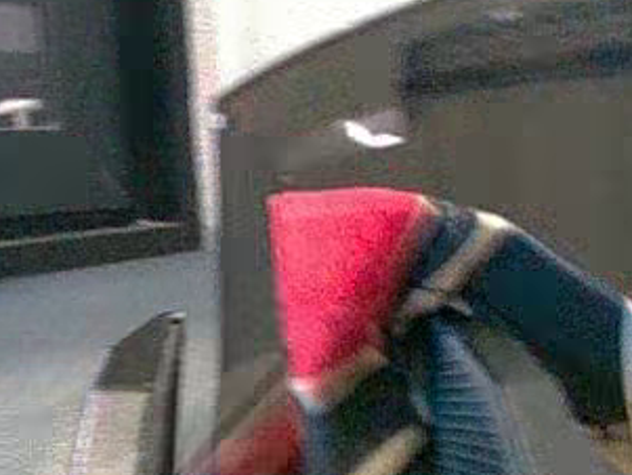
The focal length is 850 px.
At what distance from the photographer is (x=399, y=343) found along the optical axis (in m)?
0.10

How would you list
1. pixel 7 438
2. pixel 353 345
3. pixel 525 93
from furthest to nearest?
pixel 7 438 > pixel 525 93 > pixel 353 345

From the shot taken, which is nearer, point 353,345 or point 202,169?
point 353,345

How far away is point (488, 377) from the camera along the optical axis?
3.46 inches

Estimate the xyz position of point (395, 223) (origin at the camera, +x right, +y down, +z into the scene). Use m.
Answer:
(0.009, -0.002, 0.095)

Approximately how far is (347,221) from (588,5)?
310mm

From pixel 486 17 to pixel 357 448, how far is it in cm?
33.4

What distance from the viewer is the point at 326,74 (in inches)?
17.98

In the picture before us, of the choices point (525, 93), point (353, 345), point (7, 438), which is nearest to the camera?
point (353, 345)

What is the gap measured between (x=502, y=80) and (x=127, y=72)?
1.227 feet

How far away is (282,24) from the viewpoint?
2.127 feet

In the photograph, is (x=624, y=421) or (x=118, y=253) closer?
(x=624, y=421)

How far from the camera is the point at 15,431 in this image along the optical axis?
0.58 metres

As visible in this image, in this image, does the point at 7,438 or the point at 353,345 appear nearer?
the point at 353,345

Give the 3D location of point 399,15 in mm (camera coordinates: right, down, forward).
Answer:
(41, -111, 430)

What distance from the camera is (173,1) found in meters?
0.68

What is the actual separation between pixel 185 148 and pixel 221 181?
192 mm

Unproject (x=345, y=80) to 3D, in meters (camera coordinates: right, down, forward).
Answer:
(0.014, -0.082, 0.449)

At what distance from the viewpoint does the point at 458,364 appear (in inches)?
3.60

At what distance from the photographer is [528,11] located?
386 millimetres

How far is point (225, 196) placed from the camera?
50.5cm

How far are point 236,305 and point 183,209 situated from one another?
20.9 cm
